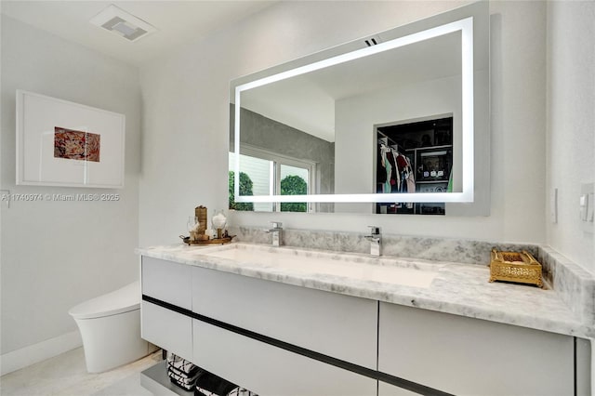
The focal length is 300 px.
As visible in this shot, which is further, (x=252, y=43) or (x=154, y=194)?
(x=154, y=194)

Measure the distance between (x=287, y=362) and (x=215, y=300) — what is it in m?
0.43

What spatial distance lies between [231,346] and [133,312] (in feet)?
3.62

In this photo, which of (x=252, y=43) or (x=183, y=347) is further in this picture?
(x=252, y=43)

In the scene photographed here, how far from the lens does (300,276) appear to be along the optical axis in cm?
106

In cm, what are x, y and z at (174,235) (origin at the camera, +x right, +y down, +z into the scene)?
(-100, 31, 247)

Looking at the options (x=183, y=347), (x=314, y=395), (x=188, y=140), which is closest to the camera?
(x=314, y=395)

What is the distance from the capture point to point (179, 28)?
7.20ft

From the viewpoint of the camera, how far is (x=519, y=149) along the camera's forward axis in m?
1.20

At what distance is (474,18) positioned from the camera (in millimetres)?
1278

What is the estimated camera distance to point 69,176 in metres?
2.27

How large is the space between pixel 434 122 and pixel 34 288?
2802 mm

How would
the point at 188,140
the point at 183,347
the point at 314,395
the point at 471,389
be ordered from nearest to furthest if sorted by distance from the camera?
the point at 471,389
the point at 314,395
the point at 183,347
the point at 188,140

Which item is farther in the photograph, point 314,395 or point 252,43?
point 252,43

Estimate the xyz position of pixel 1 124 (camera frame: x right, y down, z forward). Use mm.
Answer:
(-1987, -496, 2043)

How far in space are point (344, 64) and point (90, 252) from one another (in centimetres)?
242

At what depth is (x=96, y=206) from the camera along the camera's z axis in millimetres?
2520

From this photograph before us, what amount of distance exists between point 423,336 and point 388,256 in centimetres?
63

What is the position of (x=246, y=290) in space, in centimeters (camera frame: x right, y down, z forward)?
(-20, 37, 123)

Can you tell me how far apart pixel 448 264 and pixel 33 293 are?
2697mm

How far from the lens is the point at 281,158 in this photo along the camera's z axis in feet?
6.16

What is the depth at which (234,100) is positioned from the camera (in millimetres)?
2084

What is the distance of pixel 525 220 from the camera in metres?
1.19
